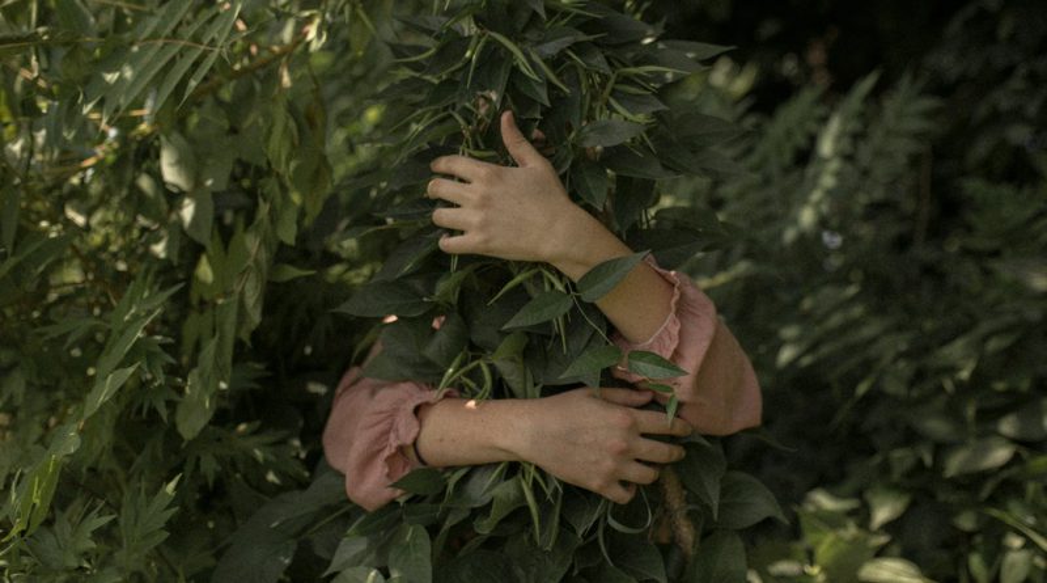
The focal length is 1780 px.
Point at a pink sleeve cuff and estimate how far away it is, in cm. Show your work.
Pixel: (373, 434)
Endpoints: (359, 503), (385, 381)
Size in the image = √((385 − 359)² + (503 − 381)²) = 125 px
True size ≈ 15.9 cm
Depth = focal length × true size / size in the image = 1780 × 15.9 / 125 = 226.4 cm
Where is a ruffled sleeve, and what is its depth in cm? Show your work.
Pixel: (703, 362)
Endpoints: (648, 260), (740, 430)
Size in the image = √((740 − 648)² + (430 − 260)²) = 193 px
True size ≈ 24.2 cm
Depth = focal length × true size / size in the image = 1780 × 24.2 / 193 = 223.2 cm
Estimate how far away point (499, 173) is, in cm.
208.4
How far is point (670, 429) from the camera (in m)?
2.189
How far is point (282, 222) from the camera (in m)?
2.304
